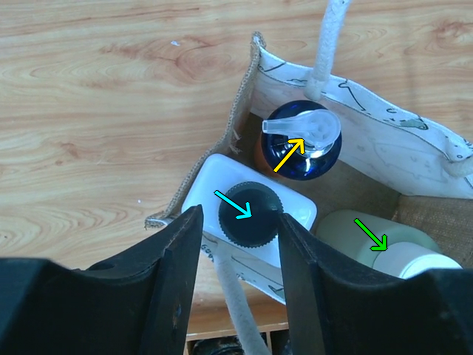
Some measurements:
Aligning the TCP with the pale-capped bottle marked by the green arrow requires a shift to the right.
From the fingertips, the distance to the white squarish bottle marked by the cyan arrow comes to 0.005 m.
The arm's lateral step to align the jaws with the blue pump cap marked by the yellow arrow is 0.035 m to the right.
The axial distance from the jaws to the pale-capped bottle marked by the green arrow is 0.016 m.
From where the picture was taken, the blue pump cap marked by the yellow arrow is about 0.167 m away.
